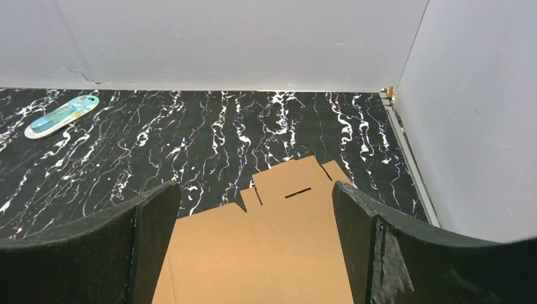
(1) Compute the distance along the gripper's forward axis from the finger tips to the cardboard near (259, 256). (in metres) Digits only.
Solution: 0.063
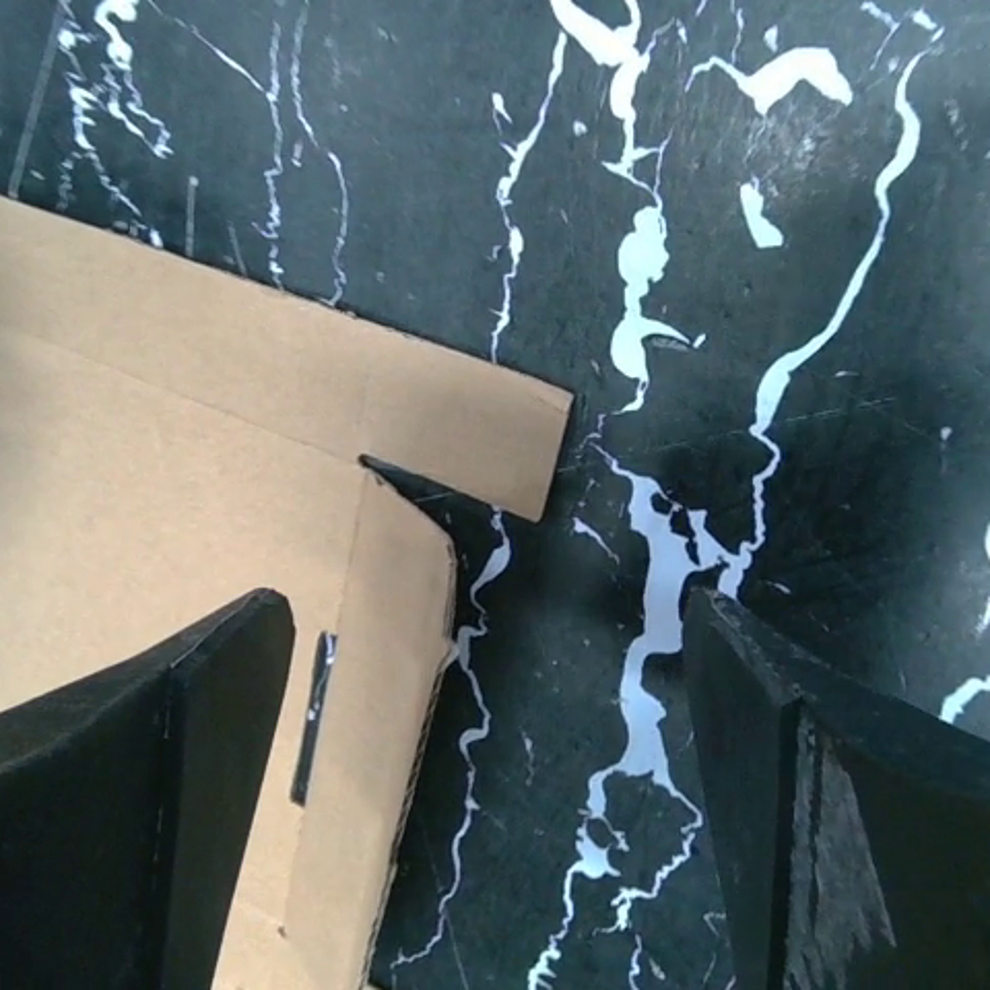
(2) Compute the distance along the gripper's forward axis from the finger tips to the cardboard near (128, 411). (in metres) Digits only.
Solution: 0.063
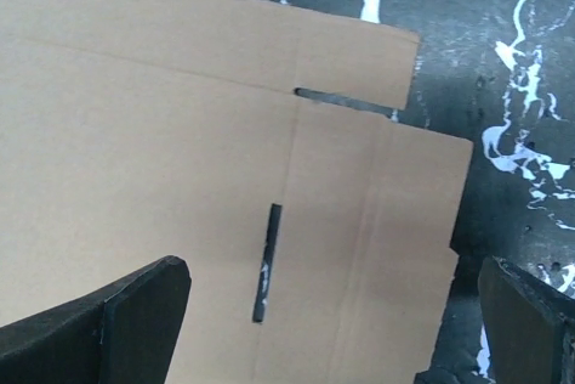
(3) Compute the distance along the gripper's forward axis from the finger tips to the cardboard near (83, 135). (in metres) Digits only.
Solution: 0.072
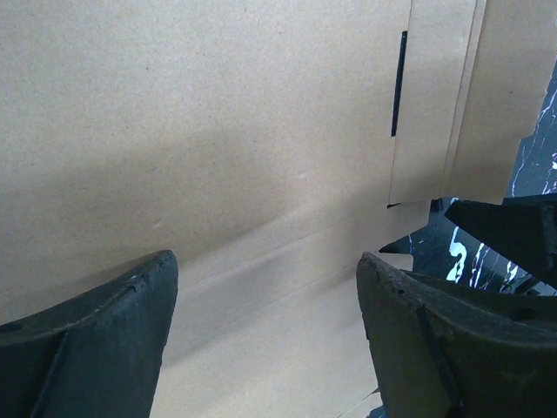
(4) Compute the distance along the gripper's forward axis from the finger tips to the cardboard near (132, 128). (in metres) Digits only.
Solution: 0.017
